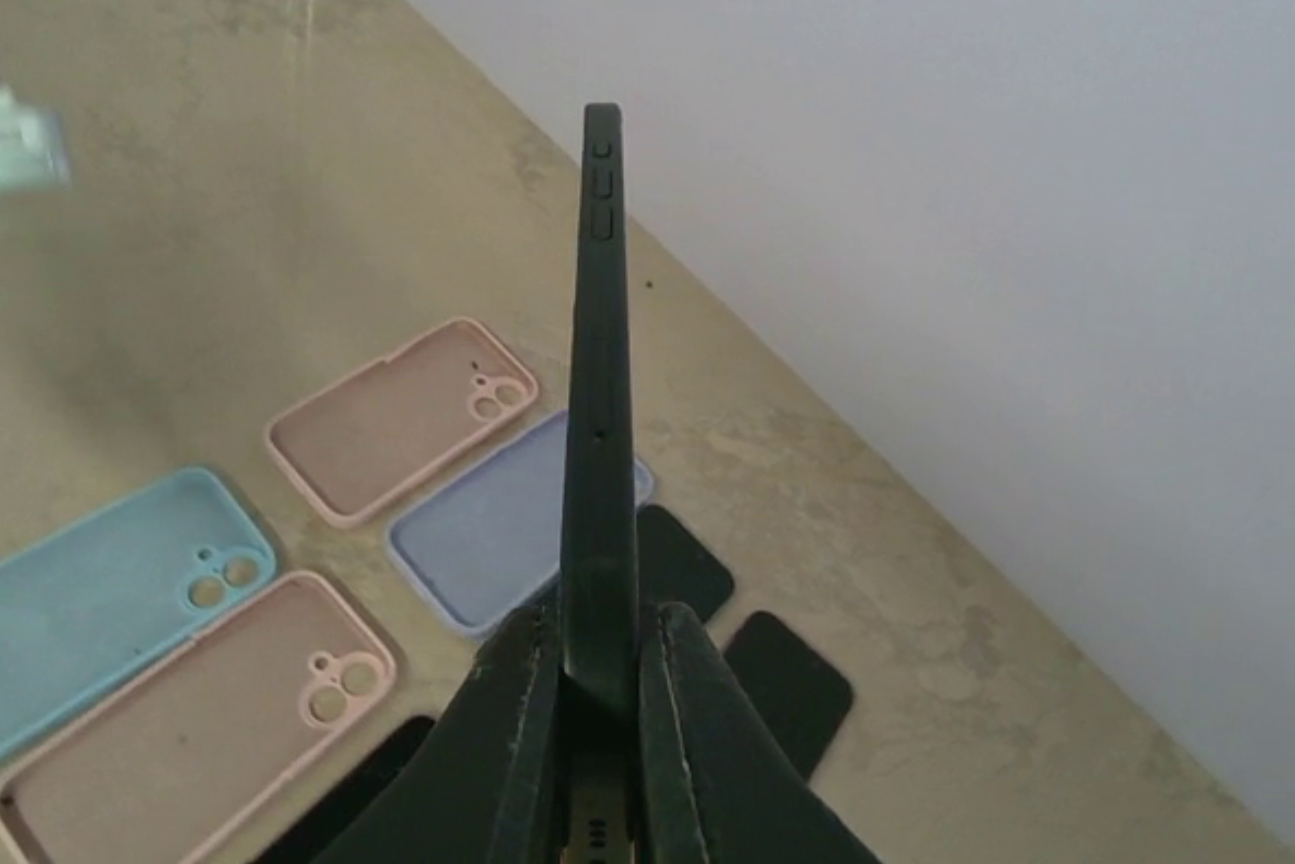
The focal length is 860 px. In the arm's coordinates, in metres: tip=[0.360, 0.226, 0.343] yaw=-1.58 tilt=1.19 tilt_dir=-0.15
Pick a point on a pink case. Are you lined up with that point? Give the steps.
Pink case: at (136, 792)
Spot straight below the gripper: (601, 654)
Offset right in the picture ≈ -0.088 m
Offset up in the picture ≈ 0.051 m (measured in the arm's xy plane; from this camera angle, the point appears below the landing spot)
Picture right, in the arm's axes = (cos(yaw), sin(yaw)) = (cos(-1.58), sin(-1.58)) = (-0.009, -1.000)
Picture up, in the arm's axes = (-sin(yaw), cos(yaw)) = (1.000, -0.009)
Move = offset right × picture right + offset up × picture up = -0.088 × (-0.009, -1.000) + 0.051 × (1.000, -0.009) = (0.052, 0.088) m
Target = tip + move = (0.360, 0.226) + (0.052, 0.088) = (0.412, 0.314) m
Length of the move = √(0.052² + 0.088²) = 0.102 m
Lined up (within 0.02 m)? 0.102 ≥ 0.02, so no
